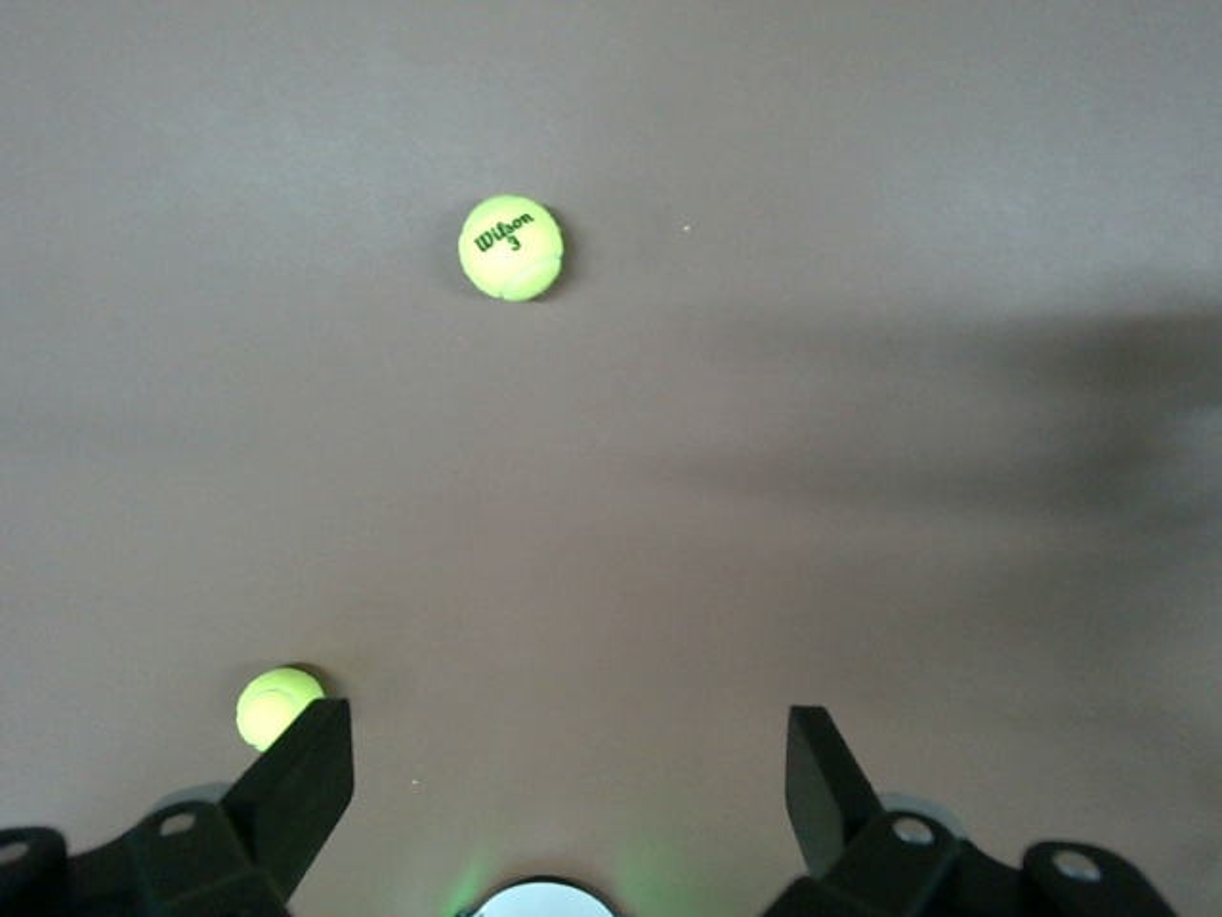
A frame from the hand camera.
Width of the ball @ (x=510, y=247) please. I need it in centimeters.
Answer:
about 6.8 centimeters
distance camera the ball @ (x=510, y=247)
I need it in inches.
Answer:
about 18.9 inches
